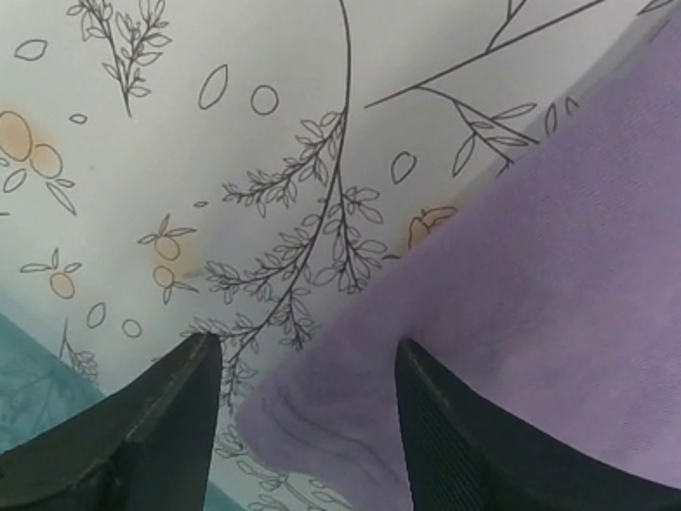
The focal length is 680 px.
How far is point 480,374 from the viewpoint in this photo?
0.145 meters

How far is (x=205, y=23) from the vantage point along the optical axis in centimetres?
13.2

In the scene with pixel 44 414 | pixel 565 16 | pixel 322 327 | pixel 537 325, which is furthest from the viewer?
pixel 44 414

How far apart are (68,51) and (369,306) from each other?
0.085 m

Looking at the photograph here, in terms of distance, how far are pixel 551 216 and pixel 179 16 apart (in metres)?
0.081

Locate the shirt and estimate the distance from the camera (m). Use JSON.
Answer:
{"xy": [671, 190], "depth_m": 0.119}

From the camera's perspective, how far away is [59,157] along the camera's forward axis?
0.525ft

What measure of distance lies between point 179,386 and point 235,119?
0.059 m

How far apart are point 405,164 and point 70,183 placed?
0.084 m

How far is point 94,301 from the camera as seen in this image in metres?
0.181

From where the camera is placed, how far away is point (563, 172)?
123 millimetres

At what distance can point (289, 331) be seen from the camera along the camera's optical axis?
163 mm

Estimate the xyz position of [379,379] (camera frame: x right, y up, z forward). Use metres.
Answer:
(0.009, -0.028, 0.157)

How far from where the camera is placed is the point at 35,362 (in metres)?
0.199

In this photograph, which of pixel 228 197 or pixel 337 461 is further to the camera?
pixel 337 461

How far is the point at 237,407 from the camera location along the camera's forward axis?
18.2 cm

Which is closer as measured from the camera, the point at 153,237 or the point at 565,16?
the point at 565,16

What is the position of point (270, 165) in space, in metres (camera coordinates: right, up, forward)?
(-0.015, 0.019, 0.143)
